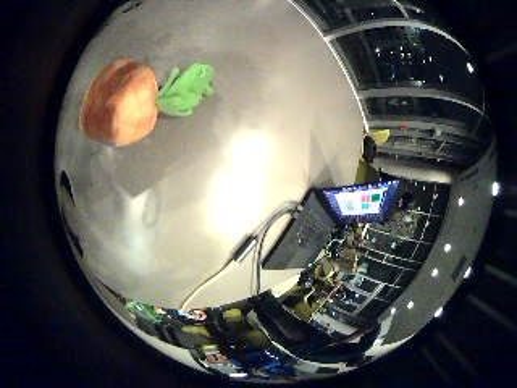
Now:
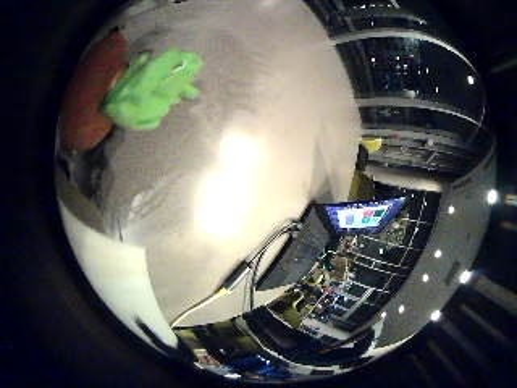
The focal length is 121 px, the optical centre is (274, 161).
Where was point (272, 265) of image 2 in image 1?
[276, 245]
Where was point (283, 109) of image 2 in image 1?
[279, 106]
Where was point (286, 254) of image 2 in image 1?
[289, 234]
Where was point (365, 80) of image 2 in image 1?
[371, 70]
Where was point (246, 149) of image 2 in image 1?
[249, 139]
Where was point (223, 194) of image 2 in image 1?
[233, 174]
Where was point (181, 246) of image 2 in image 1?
[199, 217]
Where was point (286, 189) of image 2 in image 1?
[286, 174]
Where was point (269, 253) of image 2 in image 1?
[272, 231]
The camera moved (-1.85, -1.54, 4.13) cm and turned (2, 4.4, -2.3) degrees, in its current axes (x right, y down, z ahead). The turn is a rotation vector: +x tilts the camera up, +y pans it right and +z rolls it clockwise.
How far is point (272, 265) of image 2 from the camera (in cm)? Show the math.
Same point in image 1: (276, 245)
Lens distortion: too large to triangulate
Estimated depth ≈ 21.5 cm
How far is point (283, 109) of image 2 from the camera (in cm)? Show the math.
Same point in image 1: (279, 106)
Lens distortion: small
Without the rotation = (279, 106) rotated by (-2, -4.4, 2.3) degrees = (272, 111)
Disparity in x = 272 - 283 = -11 px
Pixels from centre = 272 - 274 = -2 px
Depth = (focal length · move right - pixels from centre · move ahead) / disparity = (121 · (-1.85) - (-2) · 4.13) / (-11) = (-223.85 - (-8.26)) / (-11) = -215.59 / (-11) = 19.6 cm
